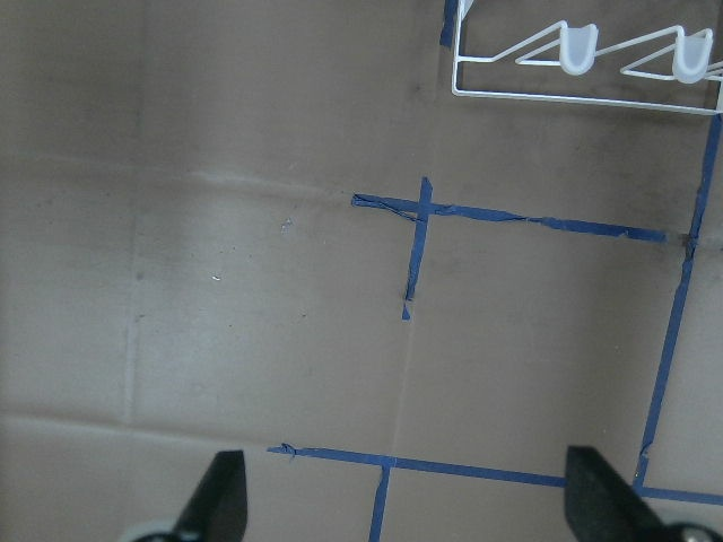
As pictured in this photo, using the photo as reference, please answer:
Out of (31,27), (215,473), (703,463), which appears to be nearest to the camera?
(215,473)

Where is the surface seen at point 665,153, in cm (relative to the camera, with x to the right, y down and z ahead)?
(26.0, -10.2, 45.2)

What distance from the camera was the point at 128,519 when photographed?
51.3 centimetres

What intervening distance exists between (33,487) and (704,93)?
0.71 m

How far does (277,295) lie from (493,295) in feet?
0.64

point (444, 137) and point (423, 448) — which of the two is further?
point (423, 448)

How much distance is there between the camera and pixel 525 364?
483mm

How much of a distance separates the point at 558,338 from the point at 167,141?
389 millimetres

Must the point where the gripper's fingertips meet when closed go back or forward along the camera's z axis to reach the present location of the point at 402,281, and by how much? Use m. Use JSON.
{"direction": "forward", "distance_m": 0.312}

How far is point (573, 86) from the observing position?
0.44 metres

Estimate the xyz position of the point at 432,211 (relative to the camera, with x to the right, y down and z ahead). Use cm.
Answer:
(6.0, -5.2, 46.2)

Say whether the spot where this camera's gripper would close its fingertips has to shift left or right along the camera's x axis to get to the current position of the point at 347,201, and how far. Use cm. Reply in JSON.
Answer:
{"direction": "left", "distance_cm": 2.6}

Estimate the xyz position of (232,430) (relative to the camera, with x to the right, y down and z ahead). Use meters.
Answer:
(-0.124, 0.151, 0.497)

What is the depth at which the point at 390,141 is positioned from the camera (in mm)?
453

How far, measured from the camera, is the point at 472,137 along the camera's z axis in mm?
452

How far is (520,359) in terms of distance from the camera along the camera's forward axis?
48.2 centimetres

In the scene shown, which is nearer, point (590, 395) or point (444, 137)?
point (444, 137)

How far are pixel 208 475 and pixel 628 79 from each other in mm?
459

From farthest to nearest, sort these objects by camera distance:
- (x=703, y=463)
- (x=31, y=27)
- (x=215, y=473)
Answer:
1. (x=703, y=463)
2. (x=31, y=27)
3. (x=215, y=473)

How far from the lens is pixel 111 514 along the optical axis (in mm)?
512

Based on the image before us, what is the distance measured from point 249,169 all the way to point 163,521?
1.152 feet

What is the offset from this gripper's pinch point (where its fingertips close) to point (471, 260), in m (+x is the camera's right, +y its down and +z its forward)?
(0.084, -0.067, 0.308)

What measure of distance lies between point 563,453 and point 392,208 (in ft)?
0.93

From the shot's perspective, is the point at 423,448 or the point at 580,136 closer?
the point at 580,136

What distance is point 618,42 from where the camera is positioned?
43.8 centimetres

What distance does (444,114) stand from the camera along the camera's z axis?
44.9 centimetres

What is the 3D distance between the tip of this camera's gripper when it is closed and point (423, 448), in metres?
0.36
